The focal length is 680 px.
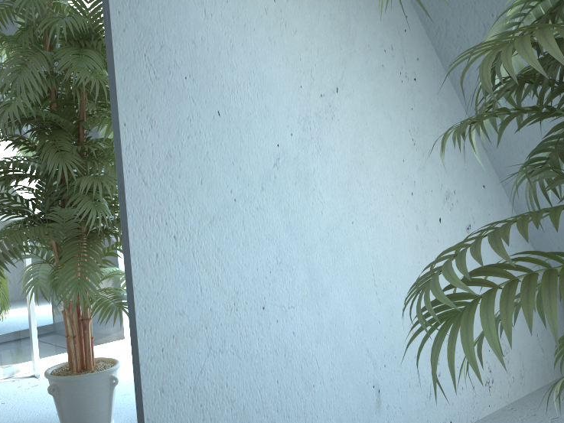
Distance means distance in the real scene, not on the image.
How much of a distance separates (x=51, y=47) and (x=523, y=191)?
72.7 inches

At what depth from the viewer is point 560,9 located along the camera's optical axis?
3.26 feet

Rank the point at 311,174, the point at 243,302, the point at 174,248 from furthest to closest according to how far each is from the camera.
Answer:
the point at 311,174 → the point at 243,302 → the point at 174,248

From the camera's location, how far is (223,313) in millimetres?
1701

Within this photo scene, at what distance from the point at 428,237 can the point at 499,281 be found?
47cm

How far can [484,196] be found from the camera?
2.55 m

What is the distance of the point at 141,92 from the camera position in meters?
1.56

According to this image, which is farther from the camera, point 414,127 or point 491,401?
point 491,401

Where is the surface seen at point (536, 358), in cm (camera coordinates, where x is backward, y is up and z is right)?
(-276, -58, 100)

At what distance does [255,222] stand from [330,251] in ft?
0.96

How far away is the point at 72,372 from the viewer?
1438mm

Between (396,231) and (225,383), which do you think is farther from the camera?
(396,231)

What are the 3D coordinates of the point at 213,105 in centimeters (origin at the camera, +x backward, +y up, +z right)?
(-170, 27, -17)

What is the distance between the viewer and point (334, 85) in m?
2.01

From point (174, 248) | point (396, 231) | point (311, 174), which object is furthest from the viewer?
point (396, 231)

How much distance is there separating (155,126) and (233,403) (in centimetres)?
72

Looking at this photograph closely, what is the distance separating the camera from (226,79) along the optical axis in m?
1.73

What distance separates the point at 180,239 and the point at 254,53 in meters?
0.55

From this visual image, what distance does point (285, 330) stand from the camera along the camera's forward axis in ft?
6.04

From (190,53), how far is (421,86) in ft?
3.12

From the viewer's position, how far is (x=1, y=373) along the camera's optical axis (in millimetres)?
1334

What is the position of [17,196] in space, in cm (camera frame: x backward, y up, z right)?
(-137, 3, -54)

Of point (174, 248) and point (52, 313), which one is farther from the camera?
point (174, 248)
